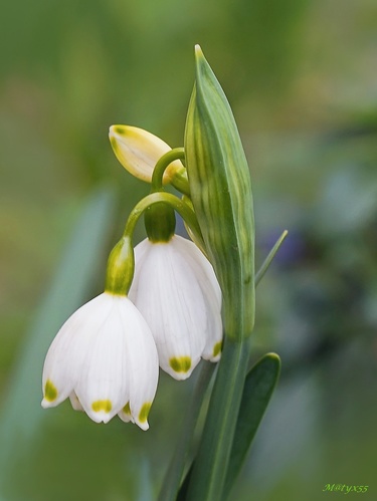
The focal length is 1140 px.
Which of these is closer to the viewer: the green sheath at flower base near 221,197 or the long pointed leaf near 251,412?
[1] the green sheath at flower base
[2] the long pointed leaf
1
Quick one: depth of the white flower near 178,303?
[1] 30.6 cm
[2] 15.8 cm
2
Estimate the camera's range to the spot at 201,146.
[1] 28.6 cm
[2] 14.8 cm
2
What's the distance to the spot at 158,176 from the camera position?
[1] 7.5 cm
[2] 15.9 cm
2
